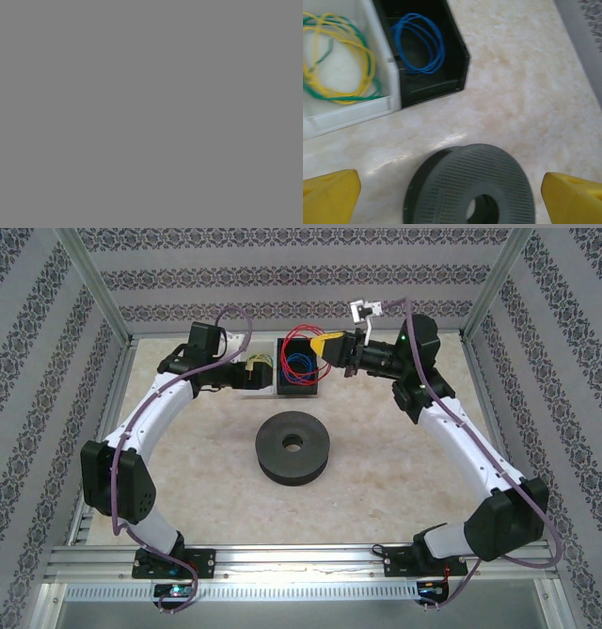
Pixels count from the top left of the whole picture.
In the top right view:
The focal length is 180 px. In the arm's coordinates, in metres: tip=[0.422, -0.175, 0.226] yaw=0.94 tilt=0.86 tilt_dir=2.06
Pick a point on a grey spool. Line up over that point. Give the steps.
Grey spool: pixel (490, 179)
Spot straight below the gripper: (386, 173)
Offset right in the picture ≈ 0.137 m
Offset up in the picture ≈ -0.008 m
Picture right, in the arm's axes = (cos(yaw), sin(yaw)) = (cos(0.94), sin(0.94)) = (0.590, 0.808)
Picture up, in the arm's axes = (-sin(yaw), cos(yaw)) = (-0.808, 0.590)
Move = offset right · picture right + offset up · picture up = 0.137 · (0.590, 0.808) + (-0.008) · (-0.808, 0.590) = (0.087, 0.106) m
New position = tip + move = (0.422, -0.175) + (0.087, 0.106) = (0.509, -0.069) m
Length of the move = √(0.087² + 0.106²) = 0.137 m
Lined up before moving (within 0.02 m)? 0.137 ≥ 0.02, so no
